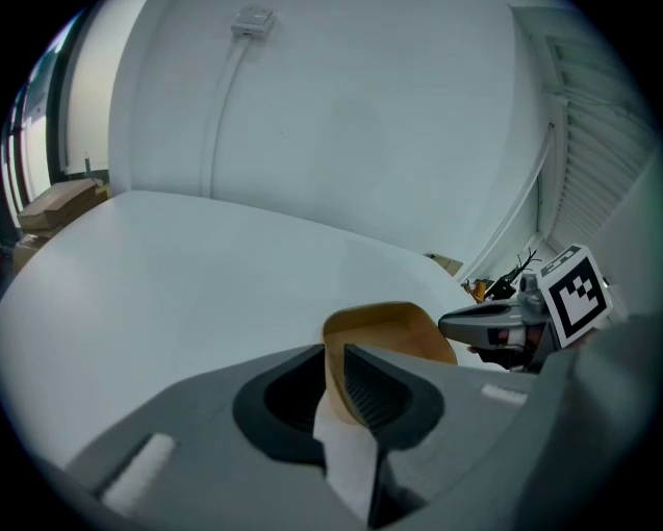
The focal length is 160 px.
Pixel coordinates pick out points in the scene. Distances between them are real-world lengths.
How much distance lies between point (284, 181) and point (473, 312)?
0.512m

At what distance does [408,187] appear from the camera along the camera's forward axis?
0.526 m

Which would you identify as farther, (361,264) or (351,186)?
(351,186)

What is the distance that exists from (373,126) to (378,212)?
0.297 metres

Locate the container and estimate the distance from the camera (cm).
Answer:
(399,331), 20.9 cm

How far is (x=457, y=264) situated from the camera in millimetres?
1053

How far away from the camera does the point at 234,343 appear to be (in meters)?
0.138

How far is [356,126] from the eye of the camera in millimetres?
357

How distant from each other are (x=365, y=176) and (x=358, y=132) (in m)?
0.137

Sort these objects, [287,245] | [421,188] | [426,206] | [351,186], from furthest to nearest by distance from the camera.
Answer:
[426,206], [421,188], [351,186], [287,245]

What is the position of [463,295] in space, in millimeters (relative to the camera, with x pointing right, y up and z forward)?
(458, -102, 441)

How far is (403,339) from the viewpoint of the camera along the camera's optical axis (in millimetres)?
199

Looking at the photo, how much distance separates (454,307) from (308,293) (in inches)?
15.63

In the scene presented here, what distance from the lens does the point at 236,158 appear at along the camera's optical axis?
1.095ft

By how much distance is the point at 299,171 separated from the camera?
0.407m

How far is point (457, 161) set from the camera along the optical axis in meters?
0.486

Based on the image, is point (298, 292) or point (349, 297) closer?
point (298, 292)

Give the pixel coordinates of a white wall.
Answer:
(341,115)

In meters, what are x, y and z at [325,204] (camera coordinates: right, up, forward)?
(-0.021, 0.200, 0.494)
